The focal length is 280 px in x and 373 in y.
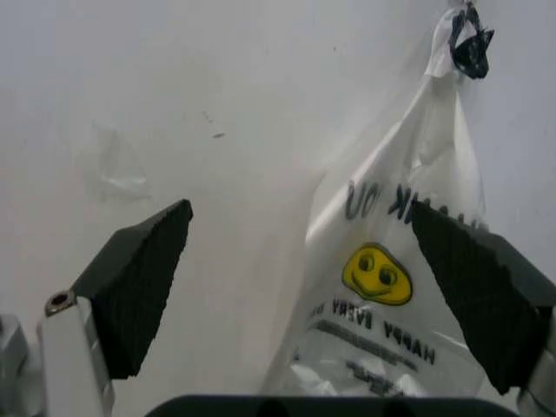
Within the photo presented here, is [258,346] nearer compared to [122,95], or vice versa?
[122,95]

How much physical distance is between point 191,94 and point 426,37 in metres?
0.27

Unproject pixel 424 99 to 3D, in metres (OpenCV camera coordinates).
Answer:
(0.168, -0.095, 0.321)

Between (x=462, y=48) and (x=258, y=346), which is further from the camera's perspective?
(x=258, y=346)

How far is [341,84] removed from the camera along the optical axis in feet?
1.06

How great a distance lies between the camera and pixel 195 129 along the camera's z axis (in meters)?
0.32

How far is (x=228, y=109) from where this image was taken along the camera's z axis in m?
0.32

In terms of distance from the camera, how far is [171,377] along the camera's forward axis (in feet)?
1.33

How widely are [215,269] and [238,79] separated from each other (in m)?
0.18

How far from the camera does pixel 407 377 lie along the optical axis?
38.2 centimetres

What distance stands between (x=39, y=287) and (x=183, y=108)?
0.25 meters

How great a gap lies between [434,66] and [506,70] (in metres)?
0.11

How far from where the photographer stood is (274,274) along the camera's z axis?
374 mm

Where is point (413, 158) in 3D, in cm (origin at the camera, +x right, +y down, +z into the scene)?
(17.1, -4.8, 35.0)

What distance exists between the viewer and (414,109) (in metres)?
0.32

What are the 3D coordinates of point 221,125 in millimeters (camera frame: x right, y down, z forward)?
(-61, -72, 321)

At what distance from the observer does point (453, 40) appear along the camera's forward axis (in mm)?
294

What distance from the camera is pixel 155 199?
33.5 centimetres

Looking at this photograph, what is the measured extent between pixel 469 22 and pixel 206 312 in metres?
0.40

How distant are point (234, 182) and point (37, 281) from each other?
0.26 meters

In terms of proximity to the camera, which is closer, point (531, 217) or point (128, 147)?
point (128, 147)
